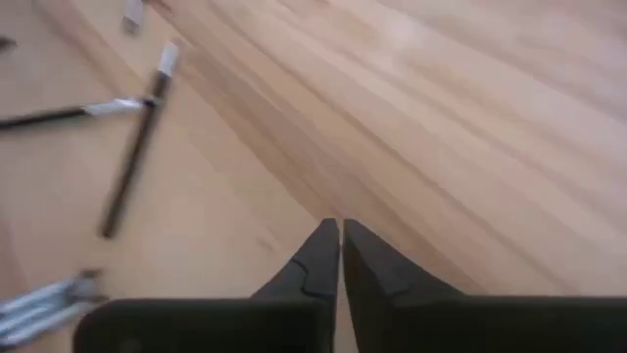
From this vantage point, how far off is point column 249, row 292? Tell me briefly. Point column 249, row 292 appears at a camera distance of 128mm.
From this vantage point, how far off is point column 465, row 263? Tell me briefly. Point column 465, row 263 appears at a camera distance of 127mm.
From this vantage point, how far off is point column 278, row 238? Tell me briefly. Point column 278, row 238 appears at a camera distance of 138mm.
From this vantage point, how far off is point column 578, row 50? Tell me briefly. Point column 578, row 50 appears at a camera distance of 183mm.
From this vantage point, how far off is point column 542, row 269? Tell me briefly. Point column 542, row 269 appears at a camera distance of 123mm.
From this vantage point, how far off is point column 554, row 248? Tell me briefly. Point column 554, row 248 appears at a camera distance of 127mm.
